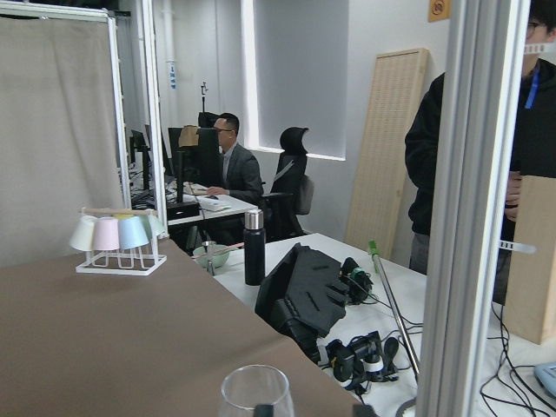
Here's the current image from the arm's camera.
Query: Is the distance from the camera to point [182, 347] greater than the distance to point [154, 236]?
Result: No.
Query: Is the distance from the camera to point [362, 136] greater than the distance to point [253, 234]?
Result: Yes.
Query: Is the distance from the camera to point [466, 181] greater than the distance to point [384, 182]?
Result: No.
